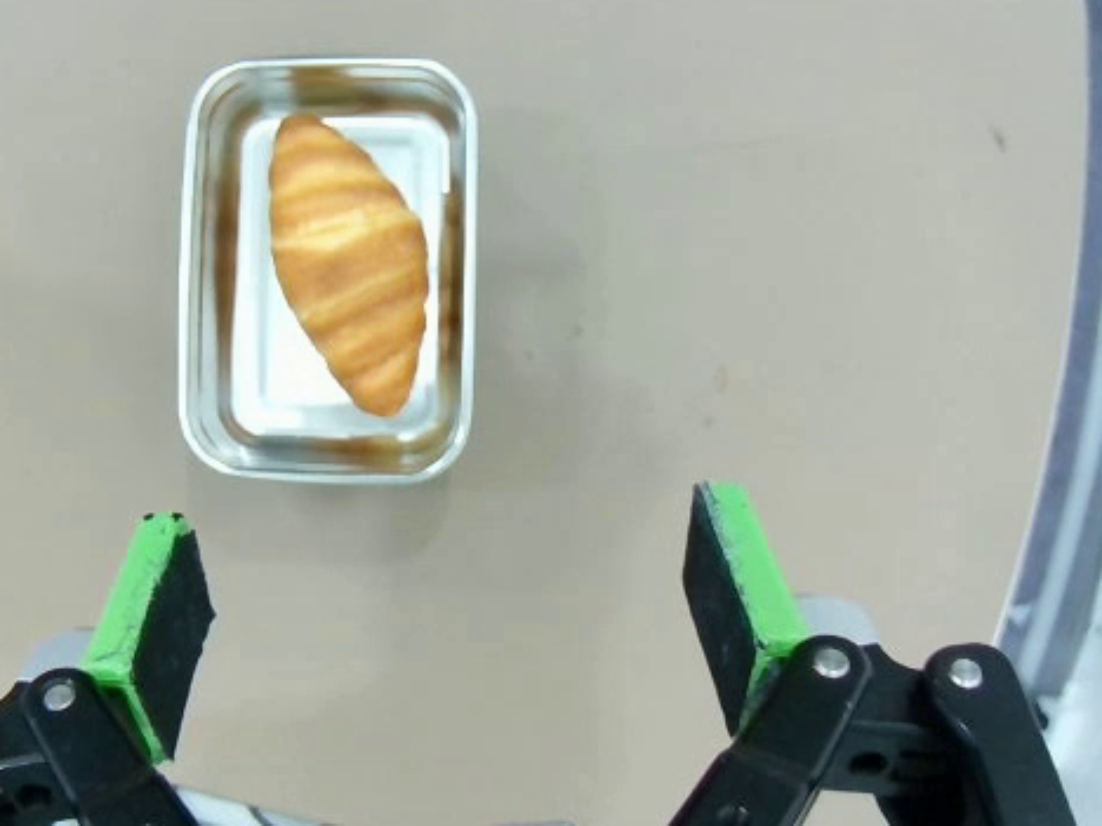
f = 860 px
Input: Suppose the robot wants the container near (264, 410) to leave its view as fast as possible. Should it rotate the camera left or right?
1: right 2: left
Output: 1
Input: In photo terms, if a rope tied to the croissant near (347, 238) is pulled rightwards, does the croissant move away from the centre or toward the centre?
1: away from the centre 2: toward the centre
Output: 2
